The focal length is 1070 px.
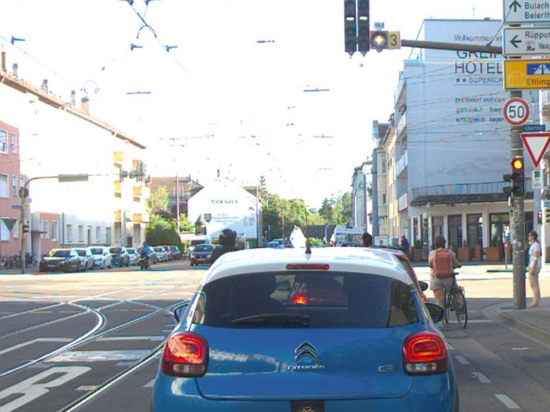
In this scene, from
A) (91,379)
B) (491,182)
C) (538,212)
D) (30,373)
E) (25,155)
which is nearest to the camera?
(91,379)

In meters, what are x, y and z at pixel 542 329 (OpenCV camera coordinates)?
(4.35, 1.92, 17.06)

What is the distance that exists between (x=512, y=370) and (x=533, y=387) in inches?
67.4

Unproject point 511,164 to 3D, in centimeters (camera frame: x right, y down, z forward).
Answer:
(1640, -276, 7319)

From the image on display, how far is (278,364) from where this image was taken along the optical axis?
5.57 m

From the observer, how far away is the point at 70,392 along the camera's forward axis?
11.4m

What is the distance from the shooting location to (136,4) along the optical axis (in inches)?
740

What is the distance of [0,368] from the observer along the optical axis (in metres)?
13.8

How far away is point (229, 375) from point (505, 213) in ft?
213

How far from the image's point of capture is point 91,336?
59.2 feet

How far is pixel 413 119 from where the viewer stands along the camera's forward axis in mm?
73771

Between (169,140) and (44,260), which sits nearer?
(169,140)

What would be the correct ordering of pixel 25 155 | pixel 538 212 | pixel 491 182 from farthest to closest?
pixel 25 155 > pixel 491 182 > pixel 538 212

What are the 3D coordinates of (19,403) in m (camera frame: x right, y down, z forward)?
(-2.44, 1.82, 10.71)

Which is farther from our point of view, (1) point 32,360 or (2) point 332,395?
(1) point 32,360

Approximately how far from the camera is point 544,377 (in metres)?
12.1

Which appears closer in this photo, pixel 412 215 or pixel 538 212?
pixel 538 212

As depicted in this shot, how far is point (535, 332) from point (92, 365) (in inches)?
298

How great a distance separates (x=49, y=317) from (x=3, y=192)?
51.4 metres

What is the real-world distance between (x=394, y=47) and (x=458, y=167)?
51028mm

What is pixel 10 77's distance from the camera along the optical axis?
77.9 meters

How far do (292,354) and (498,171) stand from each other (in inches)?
2731

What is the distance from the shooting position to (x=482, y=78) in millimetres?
73457
